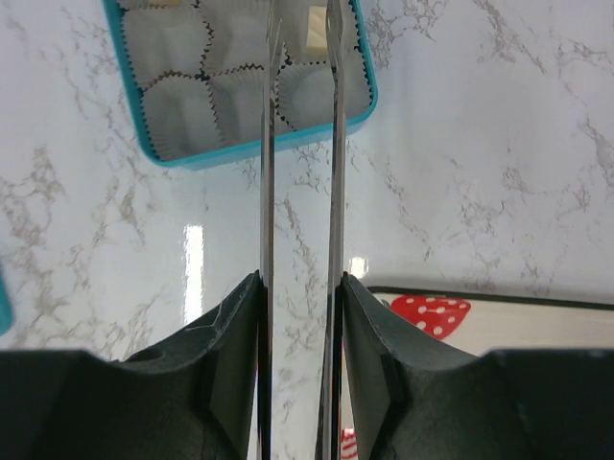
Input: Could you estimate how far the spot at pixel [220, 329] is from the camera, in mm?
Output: It's roughly 90 millimeters from the lens.
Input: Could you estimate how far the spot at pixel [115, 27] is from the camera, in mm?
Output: It's roughly 285 millimeters from the lens.
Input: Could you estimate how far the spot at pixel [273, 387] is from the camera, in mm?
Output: It's roughly 357 millimeters from the lens.
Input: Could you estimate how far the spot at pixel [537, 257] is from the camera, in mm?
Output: It's roughly 340 millimeters from the lens.
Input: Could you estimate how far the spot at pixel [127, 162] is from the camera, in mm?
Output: It's roughly 339 millimeters from the lens.
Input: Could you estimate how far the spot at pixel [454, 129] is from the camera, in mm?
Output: It's roughly 331 millimeters from the lens.
